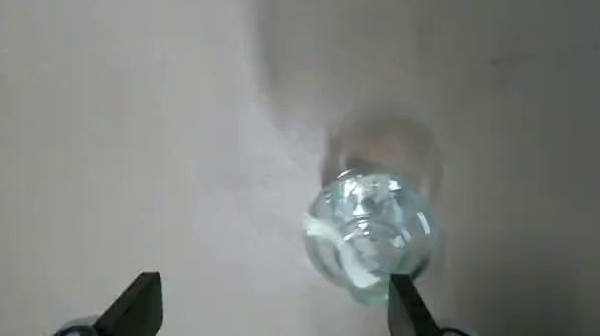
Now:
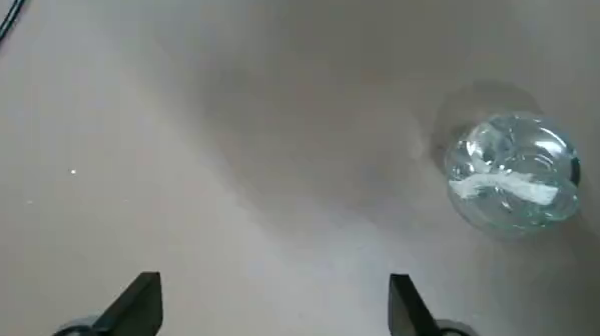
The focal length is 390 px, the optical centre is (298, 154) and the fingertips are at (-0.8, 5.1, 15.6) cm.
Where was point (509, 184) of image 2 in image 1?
[341, 252]
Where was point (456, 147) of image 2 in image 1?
[339, 179]
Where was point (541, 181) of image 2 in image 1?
[371, 264]
